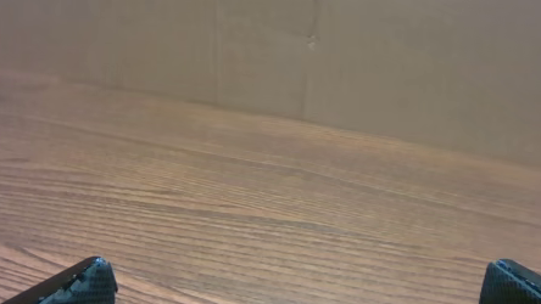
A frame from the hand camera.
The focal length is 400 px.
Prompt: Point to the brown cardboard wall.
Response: column 313, row 15

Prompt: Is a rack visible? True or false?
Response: False

